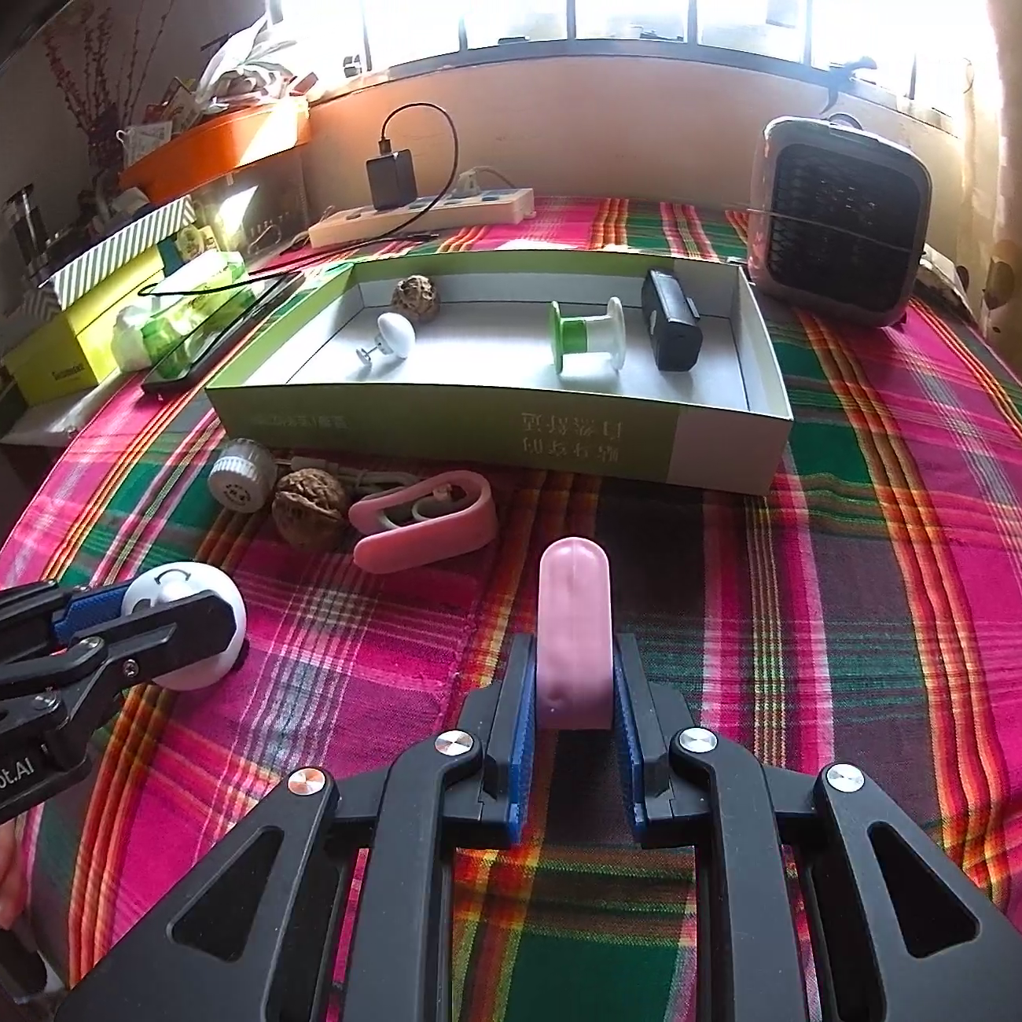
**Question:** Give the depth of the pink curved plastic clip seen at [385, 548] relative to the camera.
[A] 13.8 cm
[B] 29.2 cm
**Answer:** [A]

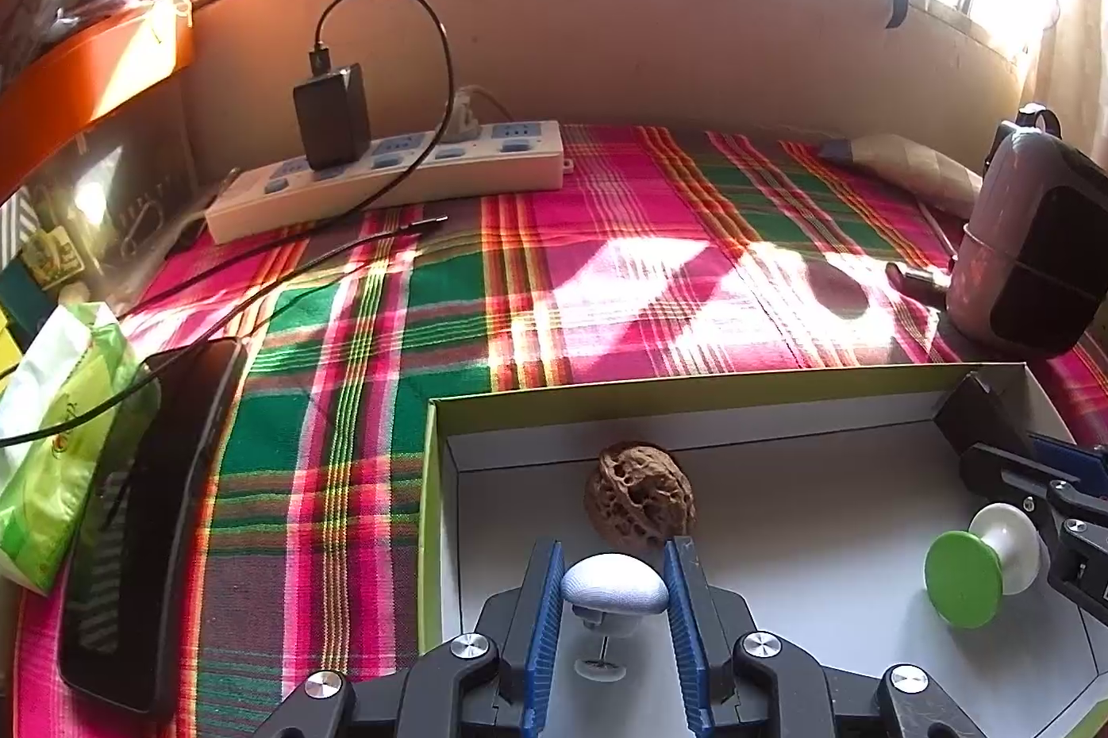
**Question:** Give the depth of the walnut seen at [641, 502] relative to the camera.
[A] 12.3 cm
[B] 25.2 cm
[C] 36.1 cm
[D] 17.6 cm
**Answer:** [A]

